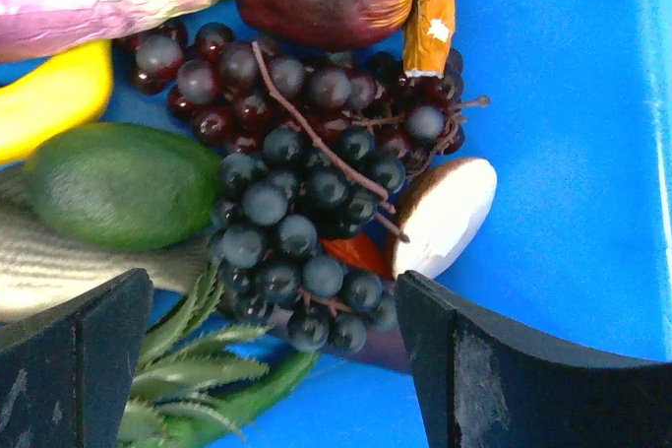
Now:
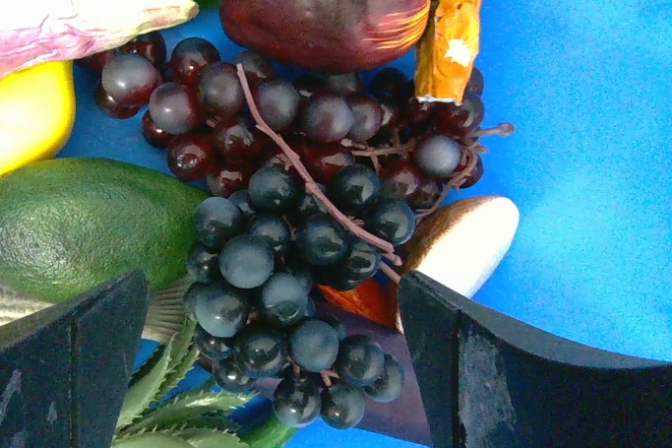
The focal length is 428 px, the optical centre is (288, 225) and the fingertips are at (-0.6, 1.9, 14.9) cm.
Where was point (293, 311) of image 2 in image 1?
[305, 242]
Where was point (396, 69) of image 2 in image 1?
[386, 53]
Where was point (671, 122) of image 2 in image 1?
[624, 92]
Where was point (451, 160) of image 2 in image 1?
[436, 126]
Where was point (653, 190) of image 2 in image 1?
[611, 153]
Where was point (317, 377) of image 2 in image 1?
[325, 309]
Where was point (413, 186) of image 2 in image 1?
[404, 150]
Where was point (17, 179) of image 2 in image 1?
[69, 137]
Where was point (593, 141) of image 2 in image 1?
[558, 110]
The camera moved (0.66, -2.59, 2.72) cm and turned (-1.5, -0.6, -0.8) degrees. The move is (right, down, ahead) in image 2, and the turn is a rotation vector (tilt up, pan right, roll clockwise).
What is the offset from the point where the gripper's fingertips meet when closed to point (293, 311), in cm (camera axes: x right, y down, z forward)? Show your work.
Same point in image 1: (305, 242)
Lens distortion: small
Corrected for the turn = (305, 242) rotated by (1.5, 0.6, 0.8) degrees = (309, 231)
Disparity in y = 231 - 311 = -80 px
Pixels from centre = 231 - 225 = 6 px
Depth = (focal length * move down - pixels from centre * move ahead) / disparity = (428 * (-2.59) - 6 * 2.72) / (-80) = (-1108.52 - 16.32) / (-80) = -1124.84 / (-80) = 14.1 cm
Right of the camera = (x - centre x) * depth / focal length = (293 - 288) * 14.1 / 428 = 0.2 cm
Down from the camera = (y - centre y) * depth / focal length = (311 - 225) * 14.1 / 428 = 2.8 cm
From the fingertips = (right, down, depth) - fingertips = (0.2, 2.8, 14.1) - (-0.6, 1.9, 14.9) = (0.8, 0.9, -0.8) cm
Between the fingers? yes
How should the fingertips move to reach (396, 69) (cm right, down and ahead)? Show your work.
Same point in image 1: (386, 53)
Lens distortion: small
Corrected for the turn = (386, 53) rotated by (1.5, 0.6, 0.8) degrees = (394, 41)
Disparity in y = 41 - 69 = -28 px
Pixels from centre = 41 - 225 = -184 px
Depth = (focal length * move down - pixels from centre * move ahead) / disparity = (428 * (-2.59) - (-184) * 2.72) / (-28) = (-1108.52 - (-500.48)) / (-28) = -608.04 / (-28) = 21.7 cm
Right of the camera = (x - centre x) * depth / focal length = (396 - 288) * 21.7 / 428 = 5.5 cm
Down from the camera = (y - centre y) * depth / focal length = (69 - 225) * 21.7 / 428 = -7.9 cm
From the fingertips = (right, down, depth) - fingertips = (5.5, -7.9, 21.7) - (-0.6, 1.9, 14.9) = (6.1, -9.8, 6.8) cm
Between the fingers? no
